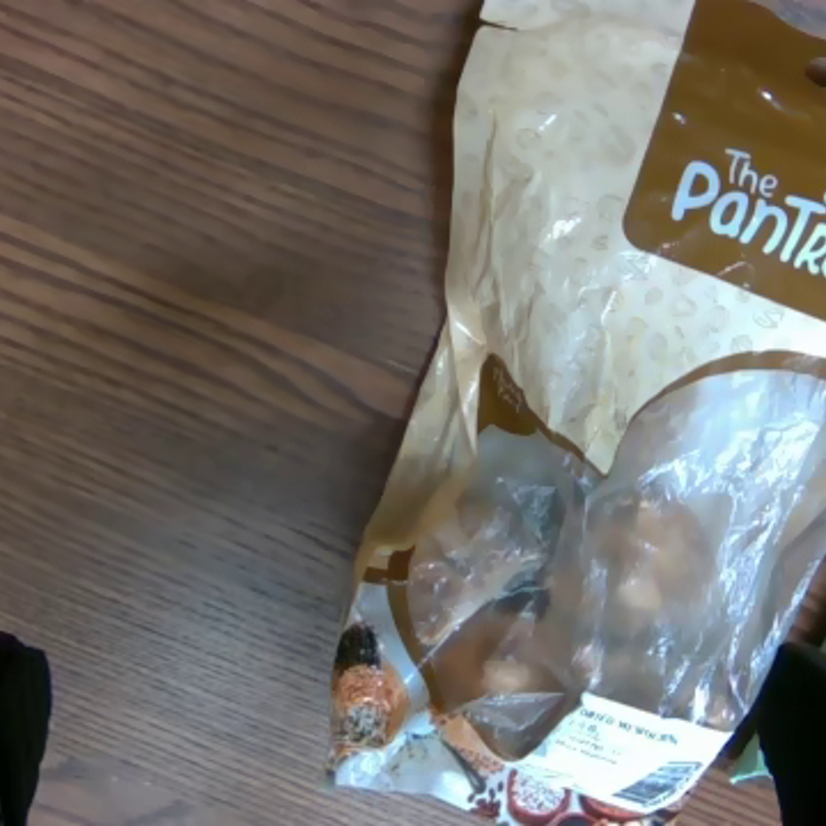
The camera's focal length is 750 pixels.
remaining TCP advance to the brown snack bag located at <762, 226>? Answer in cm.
about 9.0cm

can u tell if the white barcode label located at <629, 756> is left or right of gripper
right

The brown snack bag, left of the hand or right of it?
right

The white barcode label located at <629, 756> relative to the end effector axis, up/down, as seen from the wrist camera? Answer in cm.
down 8.8cm

